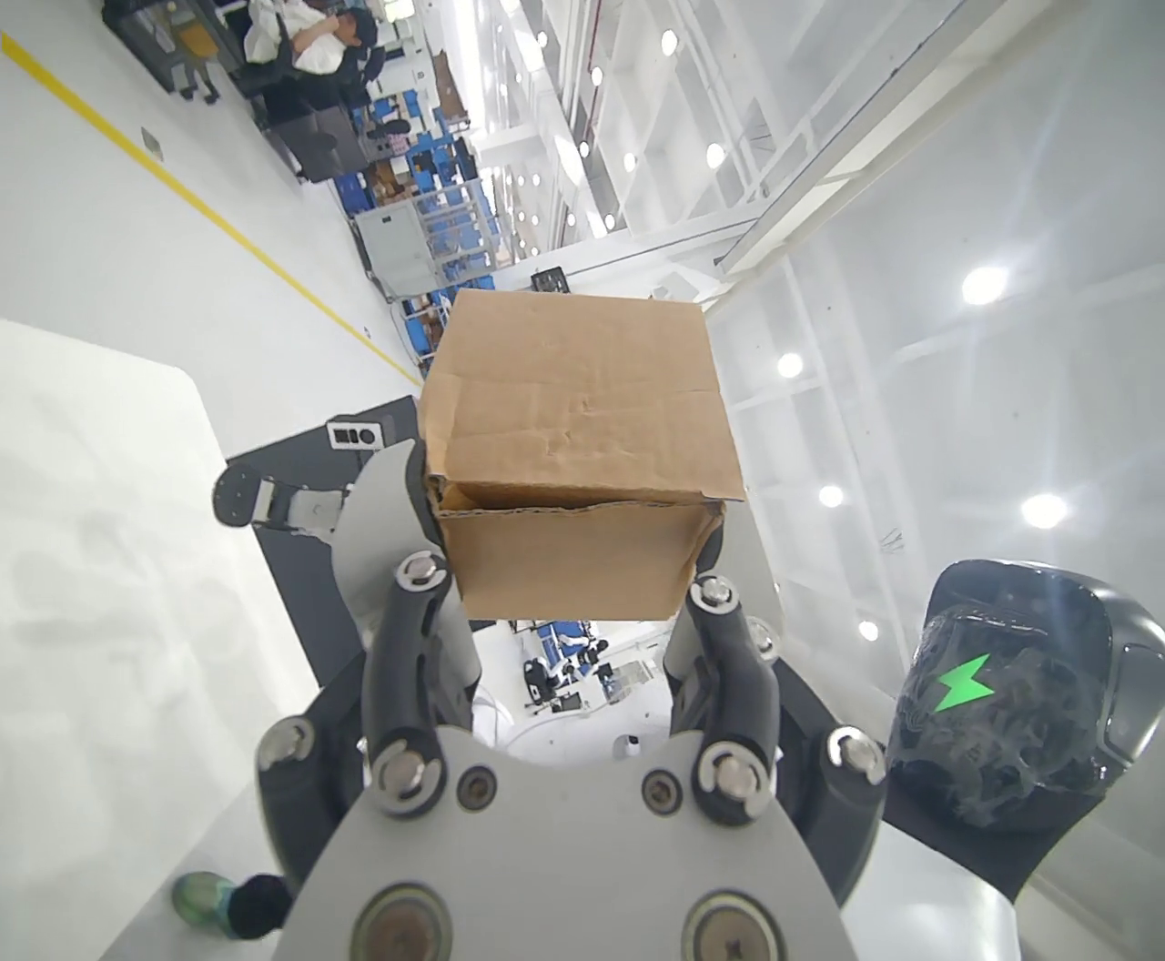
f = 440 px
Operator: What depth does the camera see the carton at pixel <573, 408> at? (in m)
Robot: It's 0.106m away.
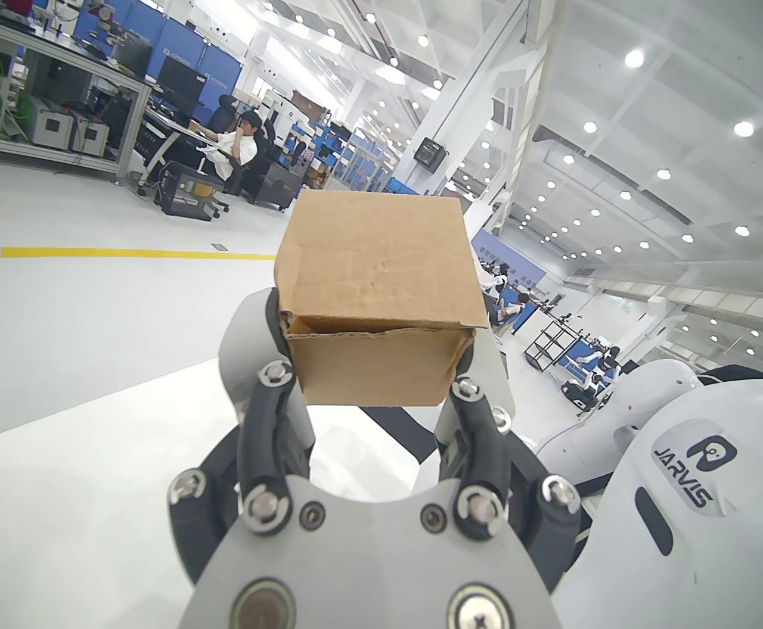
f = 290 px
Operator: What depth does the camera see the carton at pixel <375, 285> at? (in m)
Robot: It's 0.103m away.
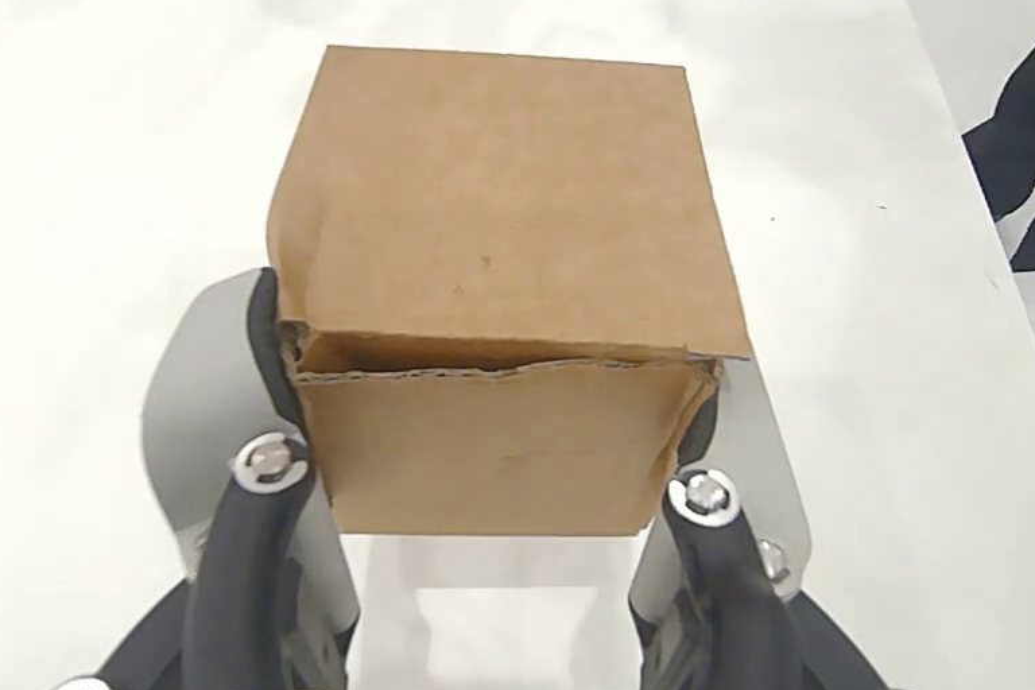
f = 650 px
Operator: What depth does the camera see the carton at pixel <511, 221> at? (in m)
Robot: It's 0.113m away.
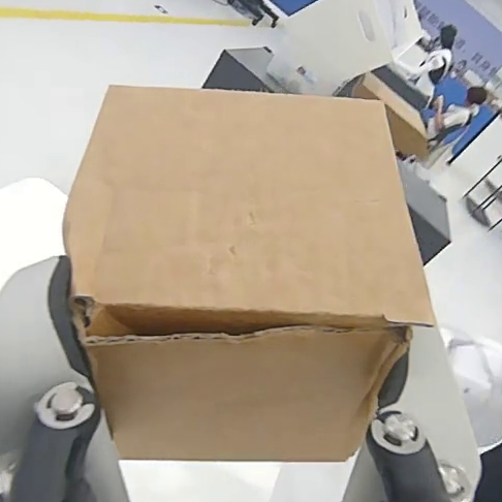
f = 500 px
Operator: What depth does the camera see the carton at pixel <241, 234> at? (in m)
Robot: It's 0.105m away.
